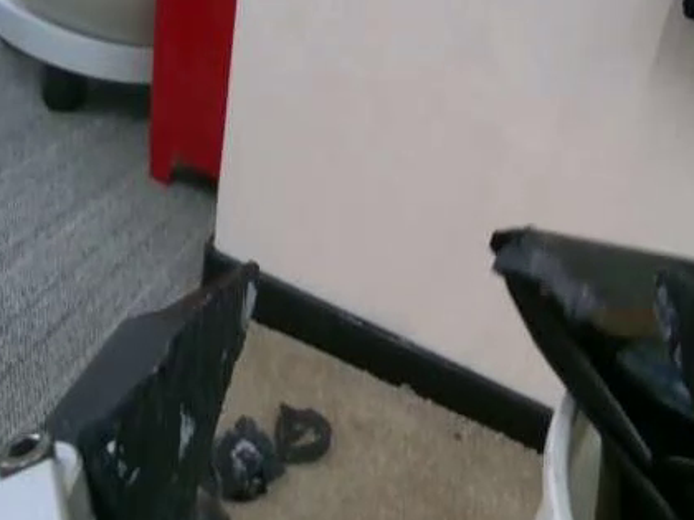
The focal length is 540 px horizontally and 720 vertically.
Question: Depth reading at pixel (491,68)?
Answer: About 0.509 m

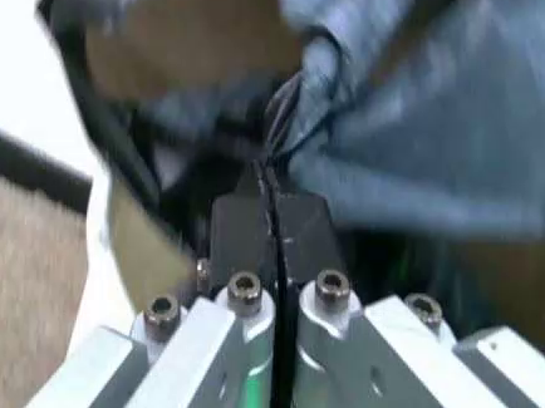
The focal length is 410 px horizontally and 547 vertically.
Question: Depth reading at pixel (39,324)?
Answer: About 0.446 m

